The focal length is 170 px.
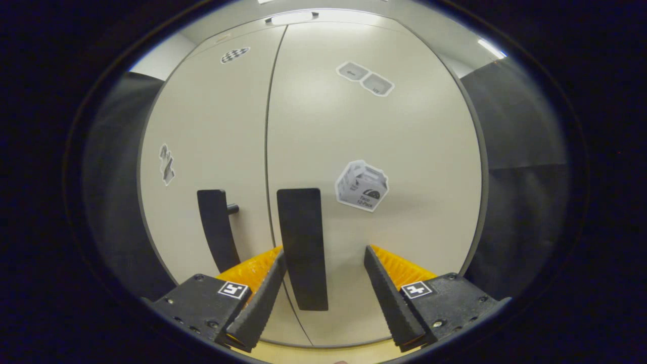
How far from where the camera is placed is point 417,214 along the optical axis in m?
0.14

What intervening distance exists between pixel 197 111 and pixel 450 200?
0.33 meters

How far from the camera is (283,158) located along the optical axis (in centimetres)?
13.8

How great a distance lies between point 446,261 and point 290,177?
0.764 ft

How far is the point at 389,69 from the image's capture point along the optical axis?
132 millimetres

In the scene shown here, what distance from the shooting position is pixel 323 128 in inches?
5.38

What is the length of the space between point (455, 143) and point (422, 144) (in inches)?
2.17

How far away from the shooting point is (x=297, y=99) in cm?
13.5

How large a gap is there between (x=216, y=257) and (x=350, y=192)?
0.14m

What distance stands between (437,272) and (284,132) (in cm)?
27.0

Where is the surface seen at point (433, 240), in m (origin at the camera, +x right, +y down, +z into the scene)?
(0.125, 0.071, 0.146)

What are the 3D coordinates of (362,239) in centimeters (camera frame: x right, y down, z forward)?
(3.6, 5.8, 14.4)

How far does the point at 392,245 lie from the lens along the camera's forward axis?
5.70 inches

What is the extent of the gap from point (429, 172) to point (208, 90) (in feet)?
0.95

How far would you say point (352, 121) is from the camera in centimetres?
13.6

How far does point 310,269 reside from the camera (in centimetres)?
12.1

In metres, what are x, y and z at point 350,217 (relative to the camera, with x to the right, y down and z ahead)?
(0.023, 0.032, 0.142)

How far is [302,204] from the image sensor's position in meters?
0.11
